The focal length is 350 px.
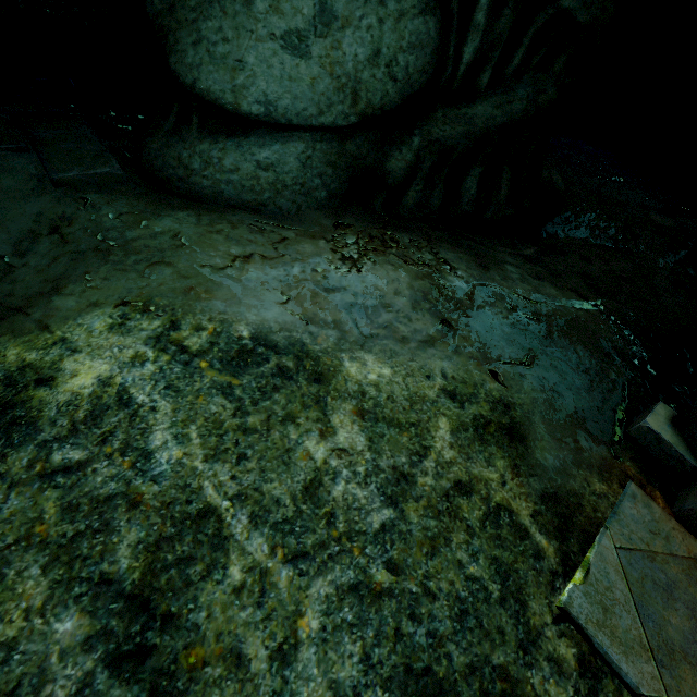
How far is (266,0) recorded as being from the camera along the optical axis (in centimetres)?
263

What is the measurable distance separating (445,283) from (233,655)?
2930mm

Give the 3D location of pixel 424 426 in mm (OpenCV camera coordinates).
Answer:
(496, 510, 2283)

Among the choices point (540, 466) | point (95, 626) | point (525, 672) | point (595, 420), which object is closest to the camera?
point (95, 626)

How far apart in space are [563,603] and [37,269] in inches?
160

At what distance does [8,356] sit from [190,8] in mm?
2925

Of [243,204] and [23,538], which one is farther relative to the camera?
[243,204]

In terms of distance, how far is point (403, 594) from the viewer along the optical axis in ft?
5.57

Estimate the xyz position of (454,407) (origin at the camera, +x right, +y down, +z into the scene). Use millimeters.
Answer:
(740, 414, 2430)

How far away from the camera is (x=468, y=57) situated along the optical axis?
3.30 meters

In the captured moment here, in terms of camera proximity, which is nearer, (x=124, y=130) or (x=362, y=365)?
(x=362, y=365)

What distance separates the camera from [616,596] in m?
1.89

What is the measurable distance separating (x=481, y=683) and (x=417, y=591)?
428 millimetres

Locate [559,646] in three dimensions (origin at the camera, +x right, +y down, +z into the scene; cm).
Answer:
(104, 147, 171)

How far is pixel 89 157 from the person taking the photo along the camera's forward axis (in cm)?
324

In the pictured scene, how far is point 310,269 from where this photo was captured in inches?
113

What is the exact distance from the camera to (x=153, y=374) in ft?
6.84

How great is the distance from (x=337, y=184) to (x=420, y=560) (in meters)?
3.36

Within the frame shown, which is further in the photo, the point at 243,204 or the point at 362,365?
the point at 243,204

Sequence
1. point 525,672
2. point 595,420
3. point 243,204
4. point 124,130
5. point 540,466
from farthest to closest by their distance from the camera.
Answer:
point 124,130 → point 243,204 → point 595,420 → point 540,466 → point 525,672

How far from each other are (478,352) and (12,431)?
298cm

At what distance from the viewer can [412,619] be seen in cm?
165

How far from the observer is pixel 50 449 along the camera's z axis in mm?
1738
